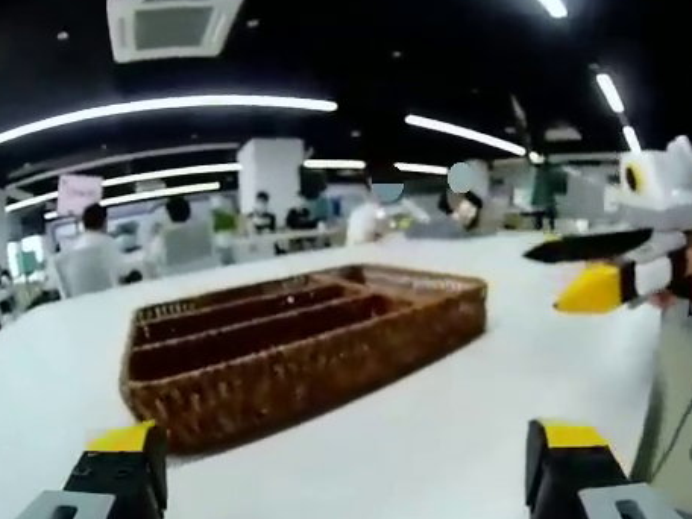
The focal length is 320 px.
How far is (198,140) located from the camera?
3787mm

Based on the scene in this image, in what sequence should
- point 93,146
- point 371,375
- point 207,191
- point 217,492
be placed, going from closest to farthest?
point 217,492, point 371,375, point 93,146, point 207,191

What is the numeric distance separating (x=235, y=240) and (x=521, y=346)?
8.721 ft

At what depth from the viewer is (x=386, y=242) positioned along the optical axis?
141.6 cm

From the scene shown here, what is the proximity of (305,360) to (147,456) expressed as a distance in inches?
5.26

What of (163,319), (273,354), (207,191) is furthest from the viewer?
(207,191)

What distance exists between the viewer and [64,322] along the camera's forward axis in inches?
19.07

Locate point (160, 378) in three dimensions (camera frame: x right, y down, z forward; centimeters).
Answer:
(-15.0, 9.3, 21.5)

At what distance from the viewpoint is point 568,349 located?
24.2 centimetres

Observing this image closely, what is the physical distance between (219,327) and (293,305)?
9.2cm

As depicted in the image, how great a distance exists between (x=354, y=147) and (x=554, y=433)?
4.68 meters

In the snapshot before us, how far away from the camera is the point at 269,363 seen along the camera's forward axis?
18.6 cm

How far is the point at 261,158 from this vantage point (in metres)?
3.85

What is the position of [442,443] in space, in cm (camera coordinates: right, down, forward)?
(5.7, 10.4, 15.7)

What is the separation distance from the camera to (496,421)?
6.65 inches

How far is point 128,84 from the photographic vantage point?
2.22 m

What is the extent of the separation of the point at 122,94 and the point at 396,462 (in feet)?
11.91

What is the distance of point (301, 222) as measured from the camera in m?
3.47

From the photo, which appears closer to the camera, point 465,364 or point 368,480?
point 368,480

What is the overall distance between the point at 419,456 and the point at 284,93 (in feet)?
12.11

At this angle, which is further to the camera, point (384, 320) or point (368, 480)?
point (384, 320)

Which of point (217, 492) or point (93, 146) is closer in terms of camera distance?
point (217, 492)

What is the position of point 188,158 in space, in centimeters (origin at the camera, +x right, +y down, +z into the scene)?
(-228.2, -153.9, 418.9)
